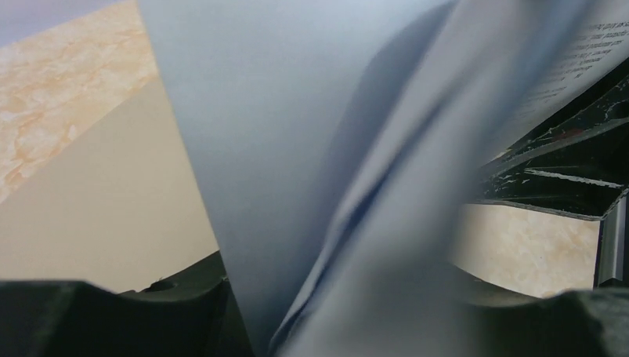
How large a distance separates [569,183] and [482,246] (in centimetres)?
19.6

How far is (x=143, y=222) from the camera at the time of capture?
0.313m

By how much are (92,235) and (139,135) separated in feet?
0.389

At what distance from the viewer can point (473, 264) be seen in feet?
1.117

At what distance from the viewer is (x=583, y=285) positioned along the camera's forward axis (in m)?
0.347

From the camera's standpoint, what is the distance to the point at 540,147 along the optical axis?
0.162 meters

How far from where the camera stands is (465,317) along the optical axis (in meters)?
0.049

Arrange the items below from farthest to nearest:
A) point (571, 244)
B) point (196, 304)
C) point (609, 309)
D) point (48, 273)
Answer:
point (571, 244) > point (48, 273) > point (196, 304) > point (609, 309)

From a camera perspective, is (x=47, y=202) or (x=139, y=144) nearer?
(x=47, y=202)

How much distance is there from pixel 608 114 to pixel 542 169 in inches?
1.44

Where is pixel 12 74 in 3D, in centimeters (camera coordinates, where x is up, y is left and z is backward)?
(11.7, 34.0, -38.9)

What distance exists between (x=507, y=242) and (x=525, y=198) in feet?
0.691

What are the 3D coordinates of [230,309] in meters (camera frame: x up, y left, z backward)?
(-0.028, 0.018, -0.073)

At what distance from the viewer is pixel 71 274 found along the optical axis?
278 millimetres

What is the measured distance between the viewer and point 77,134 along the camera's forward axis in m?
0.356

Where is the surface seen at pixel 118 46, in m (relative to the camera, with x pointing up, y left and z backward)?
(0.170, 0.253, -0.442)

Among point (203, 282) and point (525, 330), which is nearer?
point (525, 330)

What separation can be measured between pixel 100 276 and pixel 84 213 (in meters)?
0.065

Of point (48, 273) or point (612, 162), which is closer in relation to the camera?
point (612, 162)

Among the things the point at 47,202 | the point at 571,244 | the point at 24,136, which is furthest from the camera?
the point at 571,244

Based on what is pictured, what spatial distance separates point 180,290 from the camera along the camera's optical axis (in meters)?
0.070

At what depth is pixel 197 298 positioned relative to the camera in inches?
2.40

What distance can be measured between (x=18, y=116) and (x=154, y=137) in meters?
0.137
